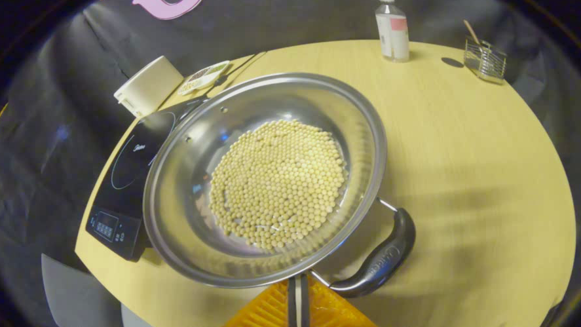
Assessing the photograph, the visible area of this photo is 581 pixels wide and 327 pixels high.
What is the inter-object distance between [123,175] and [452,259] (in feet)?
1.763

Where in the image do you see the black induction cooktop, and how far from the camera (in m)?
(124, 170), 0.334 m

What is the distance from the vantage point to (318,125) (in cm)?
26.0

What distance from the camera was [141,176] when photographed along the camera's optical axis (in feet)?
0.969

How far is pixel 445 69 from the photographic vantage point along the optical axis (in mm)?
319

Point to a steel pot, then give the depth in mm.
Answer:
(185,229), 216 mm

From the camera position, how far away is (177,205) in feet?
0.780

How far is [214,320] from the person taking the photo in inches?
6.65

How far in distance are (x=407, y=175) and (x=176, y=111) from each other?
0.433 m

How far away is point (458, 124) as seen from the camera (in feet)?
0.766

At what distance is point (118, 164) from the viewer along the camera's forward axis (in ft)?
1.193

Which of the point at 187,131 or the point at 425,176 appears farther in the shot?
the point at 187,131

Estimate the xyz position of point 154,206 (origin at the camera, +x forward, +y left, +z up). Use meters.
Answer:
(0.214, 0.167, -0.053)

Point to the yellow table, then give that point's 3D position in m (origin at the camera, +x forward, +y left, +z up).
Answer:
(467,170), at (0.191, -0.216, 0.001)

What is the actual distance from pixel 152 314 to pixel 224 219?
0.765 feet

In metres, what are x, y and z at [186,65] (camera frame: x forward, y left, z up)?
(0.647, 0.389, 0.439)

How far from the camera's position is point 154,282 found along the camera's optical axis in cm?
22.4

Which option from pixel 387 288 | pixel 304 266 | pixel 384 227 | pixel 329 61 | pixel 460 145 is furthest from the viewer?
pixel 329 61

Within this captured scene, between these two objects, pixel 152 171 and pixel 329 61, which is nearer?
pixel 152 171

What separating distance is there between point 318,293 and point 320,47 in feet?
2.044
